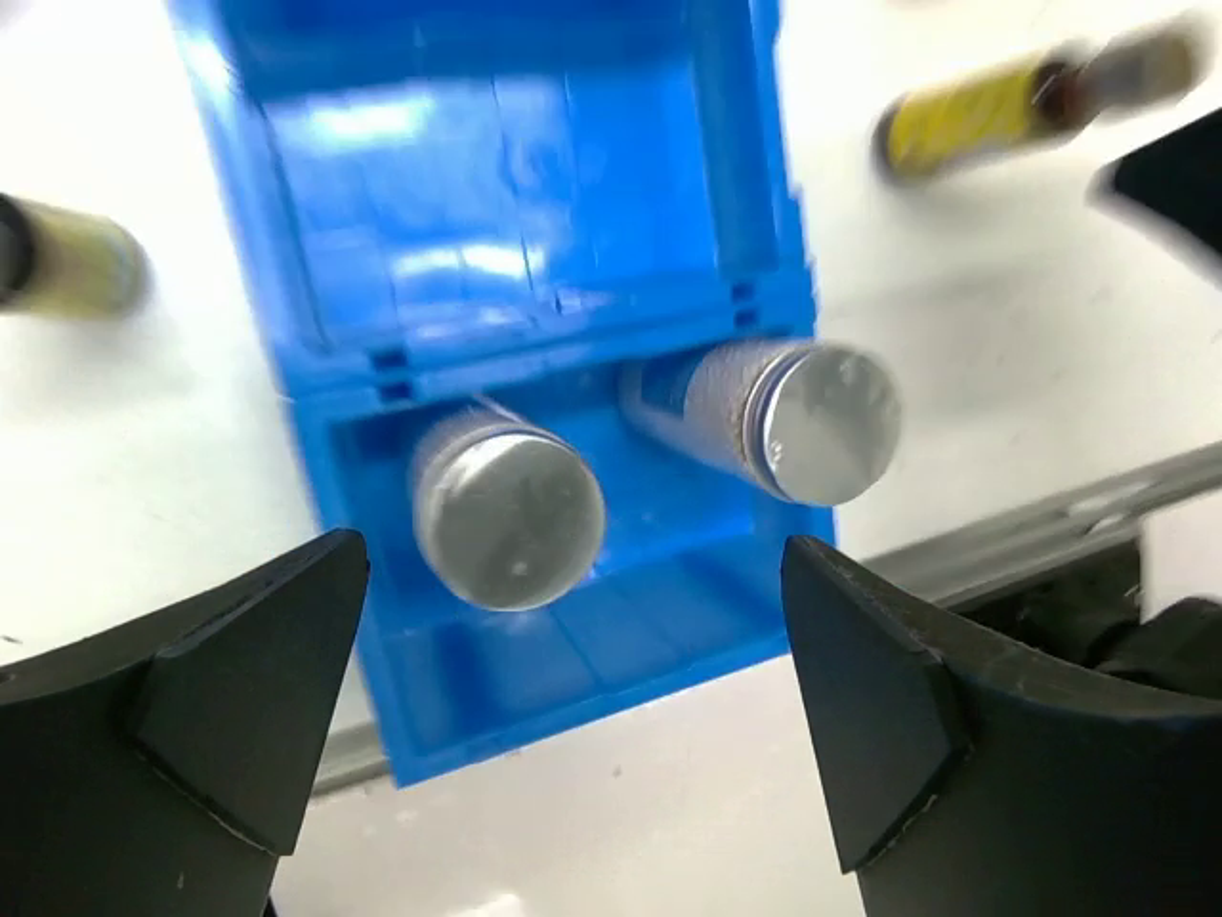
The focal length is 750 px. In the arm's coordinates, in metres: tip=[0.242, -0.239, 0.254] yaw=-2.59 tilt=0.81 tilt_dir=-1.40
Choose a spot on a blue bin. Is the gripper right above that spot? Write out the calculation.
Blue bin: pixel (503, 201)
Where the gripper would land: (480, 481)
Offset right in the picture: about 0.045 m
Offset up in the picture: about 0.111 m
Picture right, in the arm's axes = (cos(yaw), sin(yaw)) = (cos(-2.59), sin(-2.59)) = (-0.852, -0.524)
Picture up, in the arm's axes = (-sin(yaw), cos(yaw)) = (0.524, -0.852)
Move = offset right * picture right + offset up * picture up = 0.045 * (-0.852, -0.524) + 0.111 * (0.524, -0.852) = (0.020, -0.118) m
Goal = tip + move = (0.242, -0.239) + (0.020, -0.118) = (0.262, -0.357) m
Length of the move = sqrt(0.020^2 + (-0.118)^2) = 0.120 m
Lined up (within 0.02 m)? 0.120 >= 0.02, so no
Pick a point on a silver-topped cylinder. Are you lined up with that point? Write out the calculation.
Silver-topped cylinder: pixel (791, 415)
Where the gripper would land: (480, 481)
Offset right in the picture: about 0.108 m
Offset up in the picture: about 0.017 m
Picture right, in the arm's axes = (cos(yaw), sin(yaw)) = (cos(-2.59), sin(-2.59)) = (-0.852, -0.524)
Picture up, in the arm's axes = (-sin(yaw), cos(yaw)) = (0.524, -0.852)
Move = offset right * picture right + offset up * picture up = 0.108 * (-0.852, -0.524) + 0.017 * (0.524, -0.852) = (-0.083, -0.071) m
Goal = tip + move = (0.242, -0.239) + (-0.083, -0.071) = (0.159, -0.310) m
Length of the move = sqrt((-0.083)^2 + (-0.071)^2) = 0.109 m
Lined up (within 0.02 m)? 0.109 >= 0.02, so no
